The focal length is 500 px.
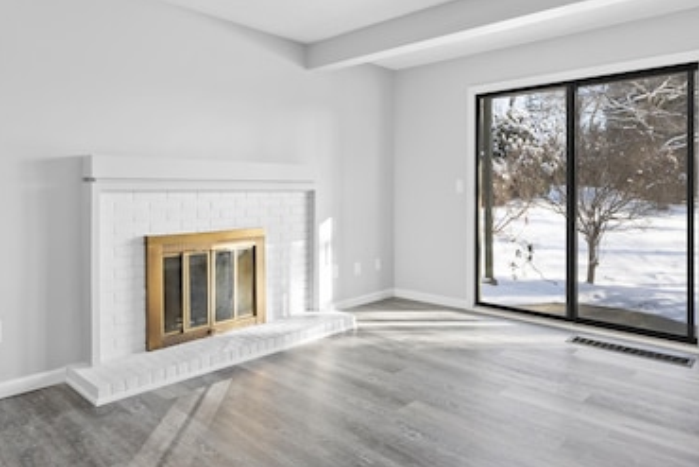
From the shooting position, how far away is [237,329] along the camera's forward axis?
12.7ft

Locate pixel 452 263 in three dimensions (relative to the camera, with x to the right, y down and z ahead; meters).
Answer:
(1.04, 0.29, 4.96)

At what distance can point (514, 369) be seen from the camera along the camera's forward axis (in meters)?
3.21

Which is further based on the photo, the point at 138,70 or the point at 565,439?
the point at 138,70

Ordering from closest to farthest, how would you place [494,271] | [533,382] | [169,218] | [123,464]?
[123,464] → [533,382] → [169,218] → [494,271]

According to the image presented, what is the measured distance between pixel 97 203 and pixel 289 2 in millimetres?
1834

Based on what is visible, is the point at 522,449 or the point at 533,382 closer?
the point at 522,449

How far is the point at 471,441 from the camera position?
7.69 ft

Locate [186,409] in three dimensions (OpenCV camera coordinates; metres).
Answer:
(-0.86, 0.93, 2.78)

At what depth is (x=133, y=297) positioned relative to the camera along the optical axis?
337cm

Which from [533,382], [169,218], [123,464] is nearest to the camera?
[123,464]

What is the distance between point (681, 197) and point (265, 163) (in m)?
3.17

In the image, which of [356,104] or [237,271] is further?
[356,104]

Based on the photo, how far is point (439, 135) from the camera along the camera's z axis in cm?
499

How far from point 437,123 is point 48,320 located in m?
3.64

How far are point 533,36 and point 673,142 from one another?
139 centimetres

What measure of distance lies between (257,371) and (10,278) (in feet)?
4.93

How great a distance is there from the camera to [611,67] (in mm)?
3729

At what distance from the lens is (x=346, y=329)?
4.18 metres

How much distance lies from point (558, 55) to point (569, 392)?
2.73 meters

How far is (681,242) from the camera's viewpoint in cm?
357

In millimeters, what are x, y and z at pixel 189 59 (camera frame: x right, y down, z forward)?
(-1142, -1264, 3676)

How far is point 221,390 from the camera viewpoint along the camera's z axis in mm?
3021
